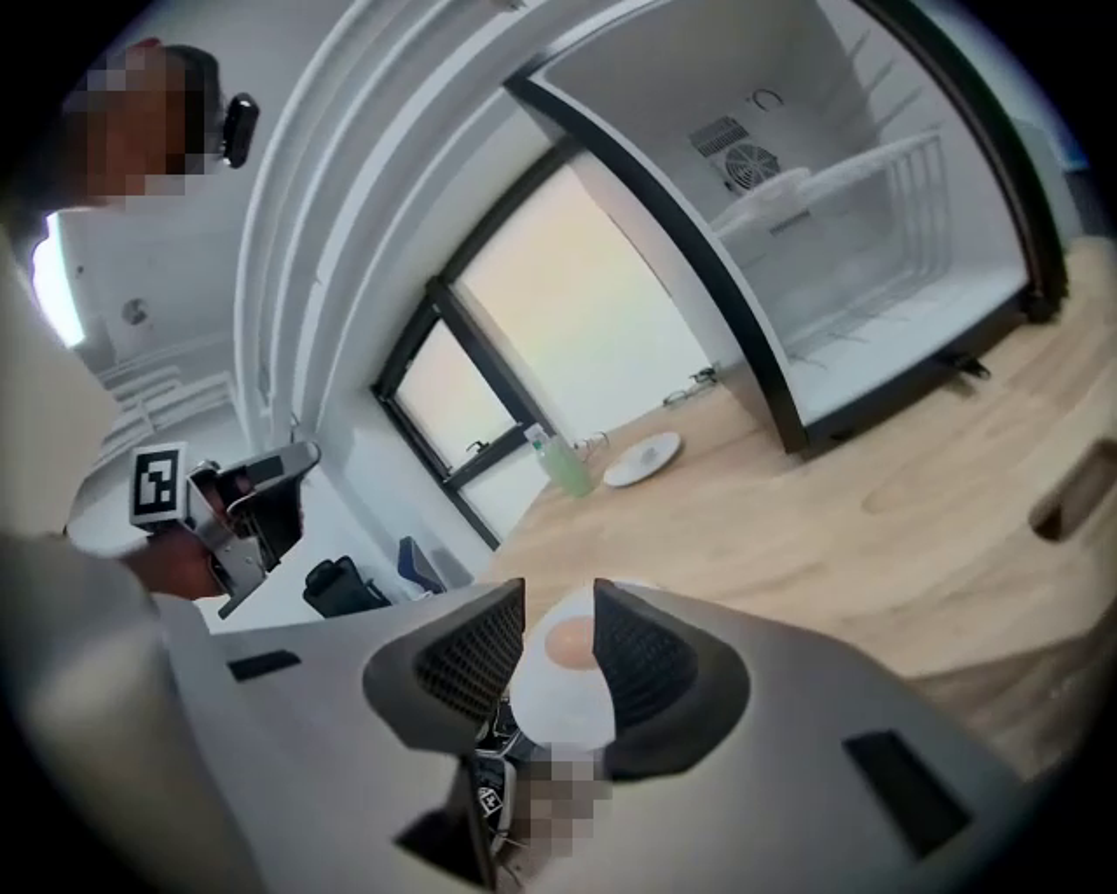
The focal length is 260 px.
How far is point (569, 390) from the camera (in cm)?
116.6
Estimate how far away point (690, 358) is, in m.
0.915
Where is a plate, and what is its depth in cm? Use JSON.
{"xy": [646, 458], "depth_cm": 43.0}
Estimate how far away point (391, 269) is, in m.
0.869
